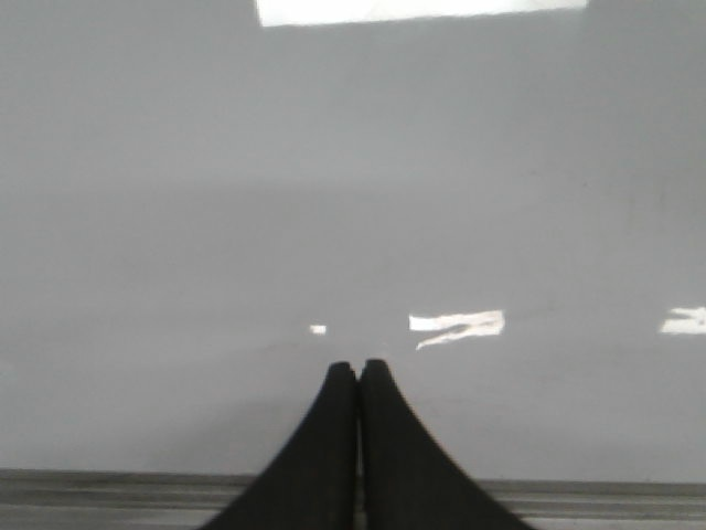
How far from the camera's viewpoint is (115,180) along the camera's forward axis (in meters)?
0.172

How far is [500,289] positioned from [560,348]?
26mm

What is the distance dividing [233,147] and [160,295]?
0.052 m

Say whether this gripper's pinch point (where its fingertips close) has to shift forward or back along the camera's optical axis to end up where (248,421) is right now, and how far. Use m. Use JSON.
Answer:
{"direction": "forward", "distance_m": 0.046}

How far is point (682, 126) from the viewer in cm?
16.9

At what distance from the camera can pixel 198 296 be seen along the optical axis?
17.0 centimetres

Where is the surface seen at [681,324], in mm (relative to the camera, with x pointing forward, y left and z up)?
(167, -99, -22)

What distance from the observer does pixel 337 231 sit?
0.170 meters

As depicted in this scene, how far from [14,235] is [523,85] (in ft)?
0.547

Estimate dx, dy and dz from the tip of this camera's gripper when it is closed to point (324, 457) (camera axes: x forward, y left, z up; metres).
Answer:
(-0.040, 0.005, 0.003)

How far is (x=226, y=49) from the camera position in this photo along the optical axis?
0.569 feet

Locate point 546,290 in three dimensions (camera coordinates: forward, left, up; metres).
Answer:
(0.169, -0.059, -0.012)

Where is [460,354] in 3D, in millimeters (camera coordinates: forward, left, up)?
(167, -32, -31)

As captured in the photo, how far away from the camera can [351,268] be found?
6.68 inches

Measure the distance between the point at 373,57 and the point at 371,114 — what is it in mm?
18

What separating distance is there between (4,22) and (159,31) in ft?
0.165

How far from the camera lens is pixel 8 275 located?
0.170 m

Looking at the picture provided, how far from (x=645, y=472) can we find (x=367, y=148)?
128mm

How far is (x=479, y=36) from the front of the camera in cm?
17.2

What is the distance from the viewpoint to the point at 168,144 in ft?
0.566

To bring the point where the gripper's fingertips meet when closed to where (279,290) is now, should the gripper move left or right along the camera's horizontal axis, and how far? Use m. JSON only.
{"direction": "left", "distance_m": 0.025}

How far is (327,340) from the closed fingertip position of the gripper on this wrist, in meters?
0.053
